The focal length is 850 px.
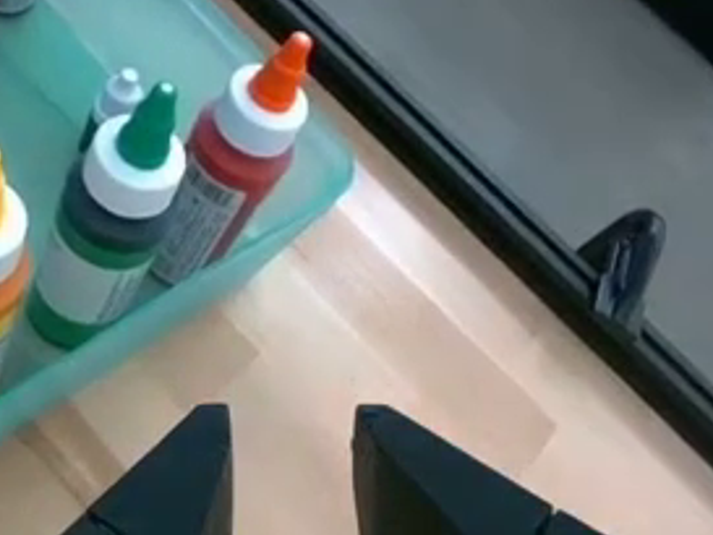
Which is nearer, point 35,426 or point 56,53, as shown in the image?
point 35,426

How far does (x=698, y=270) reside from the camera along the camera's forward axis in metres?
2.135

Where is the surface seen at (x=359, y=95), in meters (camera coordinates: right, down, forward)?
(0.000, -0.085, 0.430)

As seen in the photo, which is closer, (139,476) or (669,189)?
(139,476)

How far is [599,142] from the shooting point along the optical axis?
2.208 meters

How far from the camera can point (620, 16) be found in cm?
258.0

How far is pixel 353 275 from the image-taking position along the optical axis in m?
0.378

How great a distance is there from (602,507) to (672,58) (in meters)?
2.447

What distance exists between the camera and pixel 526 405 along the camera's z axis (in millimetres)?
386

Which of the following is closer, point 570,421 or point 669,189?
point 570,421

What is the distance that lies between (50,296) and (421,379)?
165 millimetres

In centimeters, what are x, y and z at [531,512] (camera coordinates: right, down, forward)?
(1.5, 2.2, 7.8)

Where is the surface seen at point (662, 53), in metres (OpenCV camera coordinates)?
(0.851, -0.604, 2.583)

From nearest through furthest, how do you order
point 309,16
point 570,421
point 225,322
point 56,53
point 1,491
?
1. point 1,491
2. point 225,322
3. point 56,53
4. point 570,421
5. point 309,16

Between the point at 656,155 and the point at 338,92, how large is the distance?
202.6cm

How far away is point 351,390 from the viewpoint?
34.5 cm

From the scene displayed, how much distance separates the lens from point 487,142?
2.008 m

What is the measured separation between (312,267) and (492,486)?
0.947 ft

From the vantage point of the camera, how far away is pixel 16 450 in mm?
267

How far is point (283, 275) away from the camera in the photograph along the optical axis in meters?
0.360

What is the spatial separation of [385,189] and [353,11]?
1.712 meters

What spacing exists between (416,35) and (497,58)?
0.229 meters

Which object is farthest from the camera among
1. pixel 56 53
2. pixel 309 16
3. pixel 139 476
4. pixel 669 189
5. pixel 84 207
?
pixel 669 189
